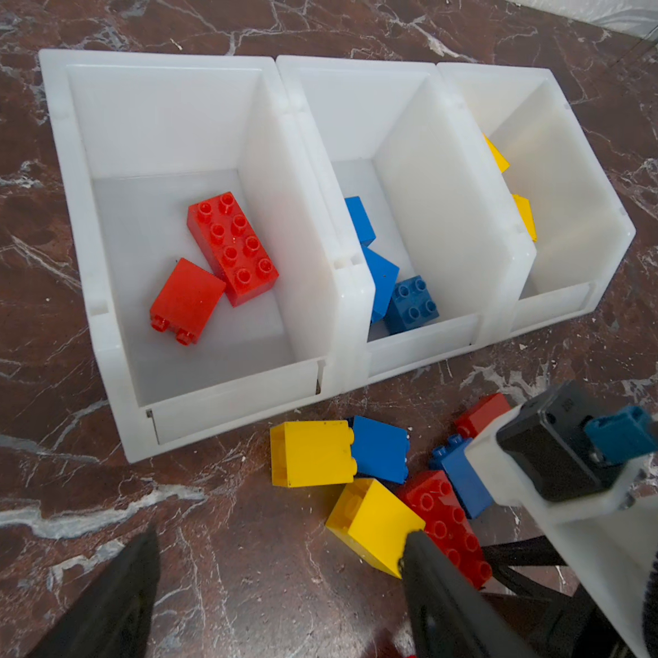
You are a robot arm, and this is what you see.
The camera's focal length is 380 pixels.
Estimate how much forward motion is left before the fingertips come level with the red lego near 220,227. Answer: 183 mm.
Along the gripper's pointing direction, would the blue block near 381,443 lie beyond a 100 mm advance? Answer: Yes.
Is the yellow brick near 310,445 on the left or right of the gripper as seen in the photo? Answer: Right.
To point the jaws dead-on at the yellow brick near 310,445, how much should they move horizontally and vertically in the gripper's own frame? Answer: Right: 18 mm / down: 56 mm.
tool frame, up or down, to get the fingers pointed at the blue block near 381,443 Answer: Down.
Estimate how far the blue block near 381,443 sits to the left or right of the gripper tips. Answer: Right: 66 mm.
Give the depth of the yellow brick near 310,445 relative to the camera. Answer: 210 mm.
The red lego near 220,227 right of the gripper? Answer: No.
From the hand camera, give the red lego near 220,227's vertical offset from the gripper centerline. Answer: Up: 38 mm.
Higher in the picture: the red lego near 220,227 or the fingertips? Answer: The red lego near 220,227.
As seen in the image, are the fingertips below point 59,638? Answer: No.
